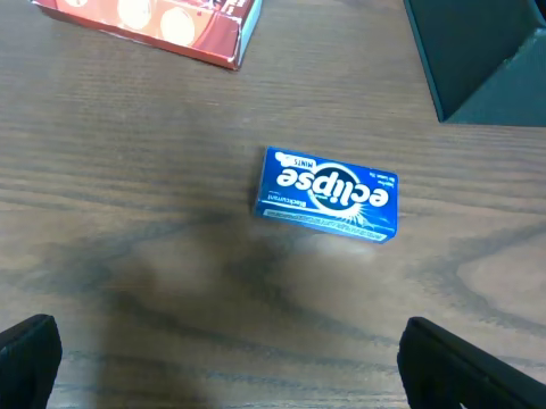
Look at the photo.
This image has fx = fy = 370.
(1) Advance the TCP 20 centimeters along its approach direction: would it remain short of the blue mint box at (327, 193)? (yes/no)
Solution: no
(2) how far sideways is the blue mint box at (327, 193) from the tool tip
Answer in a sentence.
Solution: Taken left-right from the claw, the blue mint box at (327, 193) is located 2.1 inches right.
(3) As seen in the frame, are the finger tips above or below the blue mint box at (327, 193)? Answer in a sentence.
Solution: The finger tips appear below the blue mint box at (327, 193) in the frame.
